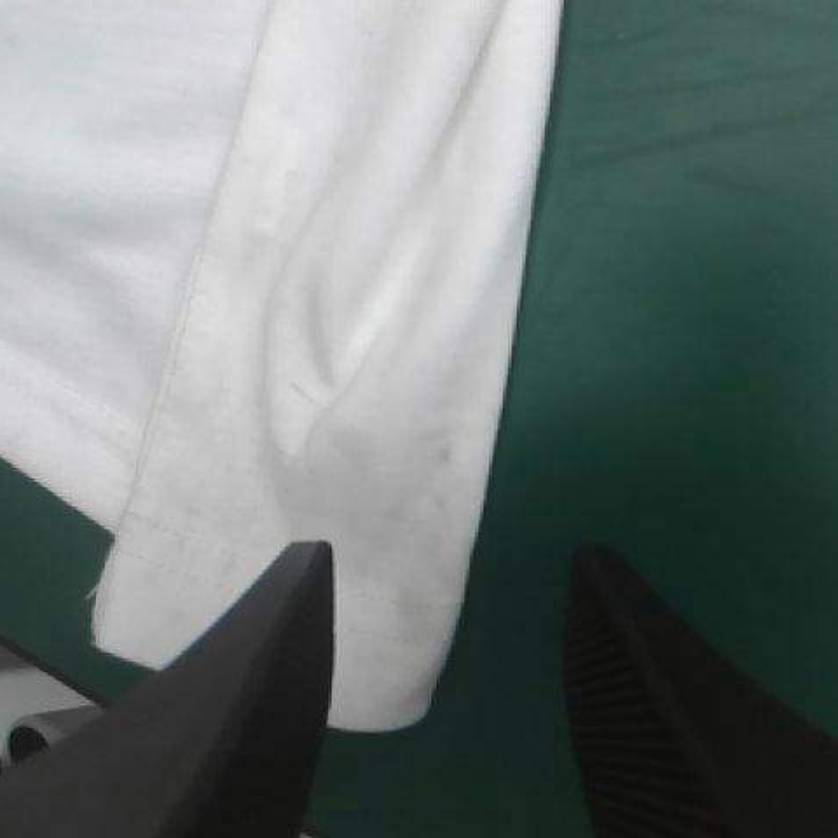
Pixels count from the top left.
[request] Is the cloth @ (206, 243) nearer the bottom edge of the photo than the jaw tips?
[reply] No.
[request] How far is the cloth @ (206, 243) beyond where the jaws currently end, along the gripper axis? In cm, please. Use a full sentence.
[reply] In the pointing direction, the distance still to close between the jaws and the cloth is 5.9 cm.
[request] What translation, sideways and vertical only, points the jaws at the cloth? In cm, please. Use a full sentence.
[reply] Aiming the tool tip at the cloth without moving forward requires 4.6 cm left and 3.9 cm up.
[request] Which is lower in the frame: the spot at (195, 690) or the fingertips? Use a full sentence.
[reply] In the frame, the spot at (195, 690) appears lower than the fingertips.
